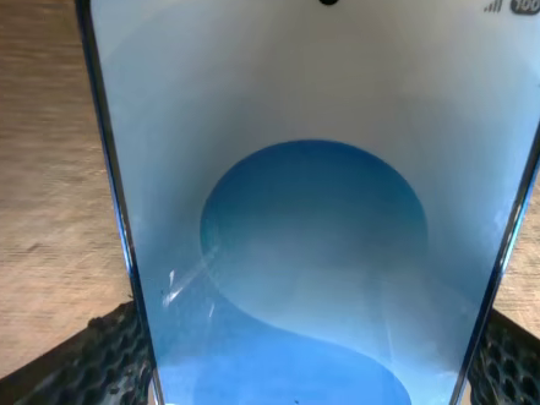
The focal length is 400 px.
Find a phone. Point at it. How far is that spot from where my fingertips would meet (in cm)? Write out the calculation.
Where the fingertips would meet: at (313, 326), depth: about 9.5 cm
Phone: at (326, 97), depth: about 6.5 cm
Ahead = object depth - fingertip depth = 6.5 - 9.5 = -3.0 cm
Right of the fingertips: about 0.2 cm
Down from the fingertips: about -4.8 cm
Straight-line distance = sqrt(ahead^2 + right^2 + down^2) = sqrt((-3.0)^2 + 0.2^2 + (-4.8)^2) = 5.7 cm
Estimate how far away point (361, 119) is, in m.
0.066
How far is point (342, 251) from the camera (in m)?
0.077
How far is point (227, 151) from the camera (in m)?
0.069
